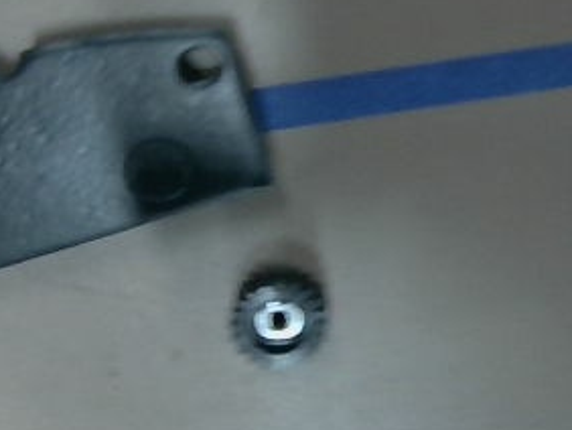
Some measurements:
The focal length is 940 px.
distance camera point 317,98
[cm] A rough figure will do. 20 centimeters
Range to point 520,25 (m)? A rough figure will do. 0.20 meters
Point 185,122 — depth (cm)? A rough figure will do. 20 centimeters
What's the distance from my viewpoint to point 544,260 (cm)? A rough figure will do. 21 centimeters
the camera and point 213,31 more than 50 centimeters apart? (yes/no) no
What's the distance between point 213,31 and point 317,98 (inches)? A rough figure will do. 1 inch
